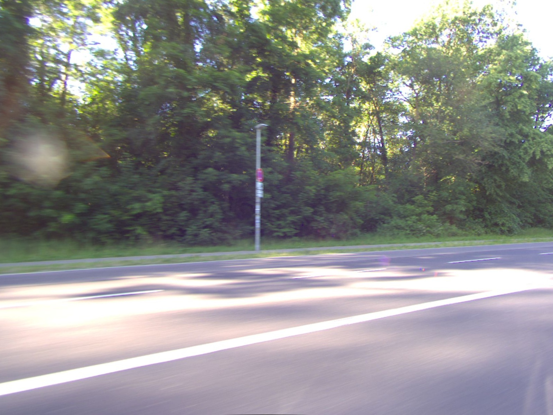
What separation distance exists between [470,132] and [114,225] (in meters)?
23.3

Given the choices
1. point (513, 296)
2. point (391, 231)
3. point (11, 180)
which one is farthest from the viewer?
point (391, 231)

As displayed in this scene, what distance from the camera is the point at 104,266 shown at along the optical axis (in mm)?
8582

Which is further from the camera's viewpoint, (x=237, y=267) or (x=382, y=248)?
(x=382, y=248)

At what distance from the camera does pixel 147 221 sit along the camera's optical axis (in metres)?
14.8

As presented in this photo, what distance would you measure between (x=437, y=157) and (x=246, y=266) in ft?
87.0

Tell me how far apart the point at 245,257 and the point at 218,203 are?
632 centimetres

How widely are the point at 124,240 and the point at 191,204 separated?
143 inches

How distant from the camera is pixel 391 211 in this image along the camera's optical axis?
77.9ft

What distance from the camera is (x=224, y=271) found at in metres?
8.34

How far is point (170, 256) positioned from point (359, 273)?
5914mm

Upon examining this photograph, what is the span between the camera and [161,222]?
14953 mm

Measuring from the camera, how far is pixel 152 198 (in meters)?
14.3

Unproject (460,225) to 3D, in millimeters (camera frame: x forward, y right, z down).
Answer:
(26921, 14308, 1349)

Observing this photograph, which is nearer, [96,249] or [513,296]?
[513,296]

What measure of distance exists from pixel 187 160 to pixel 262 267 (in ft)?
34.7

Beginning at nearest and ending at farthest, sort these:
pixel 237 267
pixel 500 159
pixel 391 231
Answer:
pixel 237 267 → pixel 391 231 → pixel 500 159

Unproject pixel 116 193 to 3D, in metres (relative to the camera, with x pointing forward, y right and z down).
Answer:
(15.33, -7.27, -0.62)

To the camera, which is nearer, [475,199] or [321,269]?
[321,269]

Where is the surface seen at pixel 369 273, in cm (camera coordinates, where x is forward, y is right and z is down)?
(844, 229, 155)

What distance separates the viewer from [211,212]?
1629 centimetres

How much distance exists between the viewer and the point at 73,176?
12681 millimetres

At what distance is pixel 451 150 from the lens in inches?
967
